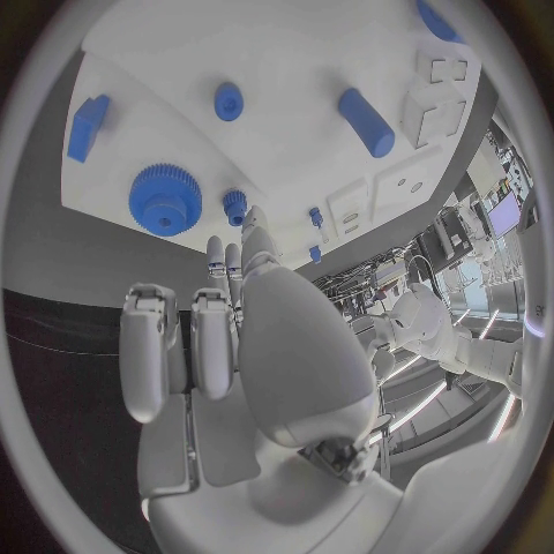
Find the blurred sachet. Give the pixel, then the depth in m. I don't see the blurred sachet anywhere in the frame.
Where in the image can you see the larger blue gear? [165, 200]
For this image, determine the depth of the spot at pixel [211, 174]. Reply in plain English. About 0.106 metres.
